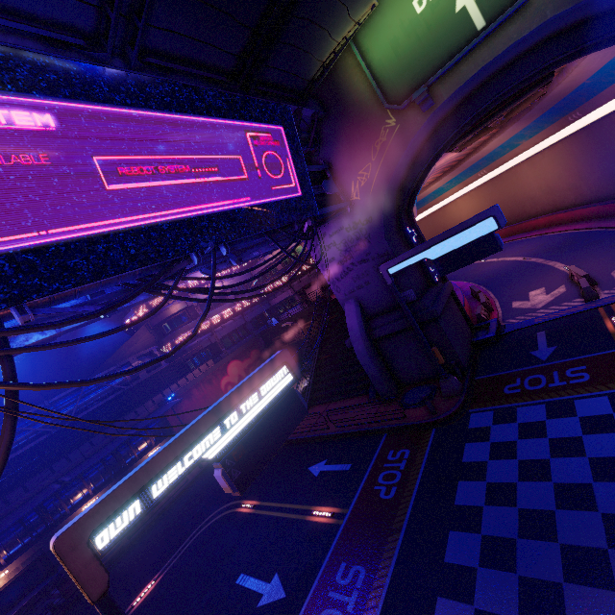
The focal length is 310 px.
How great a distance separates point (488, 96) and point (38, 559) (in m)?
36.7

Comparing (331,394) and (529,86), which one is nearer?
(529,86)

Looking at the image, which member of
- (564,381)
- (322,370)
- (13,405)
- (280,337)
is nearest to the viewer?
(13,405)

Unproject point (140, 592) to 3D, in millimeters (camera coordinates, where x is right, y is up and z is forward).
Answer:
(-7997, -13667, 14750)

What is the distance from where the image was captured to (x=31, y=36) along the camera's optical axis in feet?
19.9

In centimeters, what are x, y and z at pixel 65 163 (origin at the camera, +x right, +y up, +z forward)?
(-481, 286, 612)

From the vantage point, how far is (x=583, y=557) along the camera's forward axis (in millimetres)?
7020

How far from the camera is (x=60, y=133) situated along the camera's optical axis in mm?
6086

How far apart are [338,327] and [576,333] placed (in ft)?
52.5

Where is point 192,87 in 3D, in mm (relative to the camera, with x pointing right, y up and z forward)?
(-3247, 6209, 8695)

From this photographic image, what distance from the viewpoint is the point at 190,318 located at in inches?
1307

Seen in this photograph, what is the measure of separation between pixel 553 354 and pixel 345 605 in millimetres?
13117

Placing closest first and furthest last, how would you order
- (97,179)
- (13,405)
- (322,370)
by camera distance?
(13,405) → (97,179) → (322,370)

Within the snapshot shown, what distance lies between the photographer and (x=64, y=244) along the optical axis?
6.01m

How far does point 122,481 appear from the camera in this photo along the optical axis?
4.76 m

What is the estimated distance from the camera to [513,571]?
7508mm

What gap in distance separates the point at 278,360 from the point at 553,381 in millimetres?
11874

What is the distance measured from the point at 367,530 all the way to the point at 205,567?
27.2ft

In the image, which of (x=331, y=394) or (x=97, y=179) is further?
(x=331, y=394)

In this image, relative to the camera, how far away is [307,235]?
14.7 metres

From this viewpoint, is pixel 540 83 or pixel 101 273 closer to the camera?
pixel 101 273

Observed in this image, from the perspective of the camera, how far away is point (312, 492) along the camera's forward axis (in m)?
14.5

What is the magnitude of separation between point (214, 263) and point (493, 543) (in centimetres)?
1090
